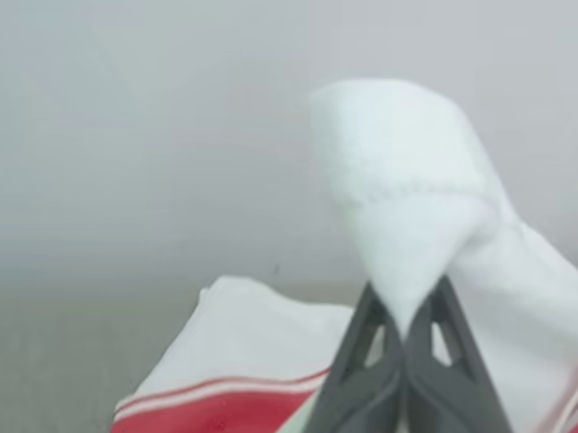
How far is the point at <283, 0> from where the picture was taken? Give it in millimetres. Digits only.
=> 492
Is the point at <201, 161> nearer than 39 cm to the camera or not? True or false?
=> False
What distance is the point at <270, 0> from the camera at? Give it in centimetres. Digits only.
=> 48.9
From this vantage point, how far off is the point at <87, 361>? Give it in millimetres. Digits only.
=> 410
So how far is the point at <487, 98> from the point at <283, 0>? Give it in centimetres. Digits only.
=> 22.0
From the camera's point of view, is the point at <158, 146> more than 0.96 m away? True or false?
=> False
